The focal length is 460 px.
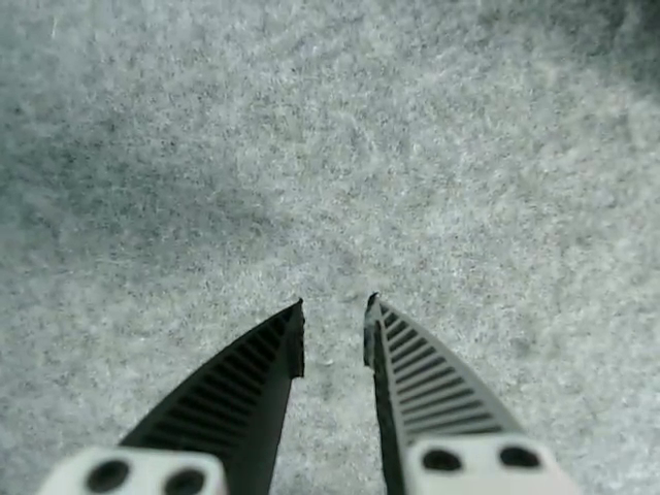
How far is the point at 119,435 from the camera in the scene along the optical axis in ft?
0.62

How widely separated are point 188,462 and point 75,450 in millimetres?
156

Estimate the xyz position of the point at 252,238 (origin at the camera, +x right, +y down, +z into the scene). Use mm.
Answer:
(-27, -3, 163)

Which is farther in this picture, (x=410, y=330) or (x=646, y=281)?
(x=646, y=281)

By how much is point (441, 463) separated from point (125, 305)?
0.14 m

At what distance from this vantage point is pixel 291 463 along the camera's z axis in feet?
0.62

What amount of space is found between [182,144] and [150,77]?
0.075ft

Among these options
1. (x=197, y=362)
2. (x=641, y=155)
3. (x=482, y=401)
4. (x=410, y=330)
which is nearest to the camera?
(x=482, y=401)

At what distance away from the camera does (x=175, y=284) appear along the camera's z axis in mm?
170

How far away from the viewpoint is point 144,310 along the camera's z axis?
17.3cm

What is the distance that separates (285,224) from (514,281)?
3.22 inches

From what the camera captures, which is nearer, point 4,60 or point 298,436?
point 4,60

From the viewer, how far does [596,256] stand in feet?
0.52

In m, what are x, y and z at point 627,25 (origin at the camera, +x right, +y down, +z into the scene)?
(0.089, -0.066, 0.138)

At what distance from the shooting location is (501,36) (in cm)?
14.2

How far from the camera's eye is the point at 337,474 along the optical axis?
18.9 cm

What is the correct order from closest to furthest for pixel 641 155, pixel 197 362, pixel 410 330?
pixel 410 330
pixel 641 155
pixel 197 362

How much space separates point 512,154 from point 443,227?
32mm

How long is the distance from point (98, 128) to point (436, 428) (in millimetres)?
141

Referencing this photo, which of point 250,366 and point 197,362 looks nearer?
point 250,366

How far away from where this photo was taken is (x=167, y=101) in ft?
0.50

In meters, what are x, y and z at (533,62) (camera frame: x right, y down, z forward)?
(0.062, -0.057, 0.143)

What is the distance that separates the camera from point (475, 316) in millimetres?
166
